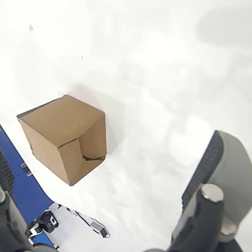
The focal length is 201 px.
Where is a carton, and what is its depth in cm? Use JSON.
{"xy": [60, 130], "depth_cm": 24.8}
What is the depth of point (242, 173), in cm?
8.1
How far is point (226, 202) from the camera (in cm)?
7.7
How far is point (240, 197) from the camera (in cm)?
7.8
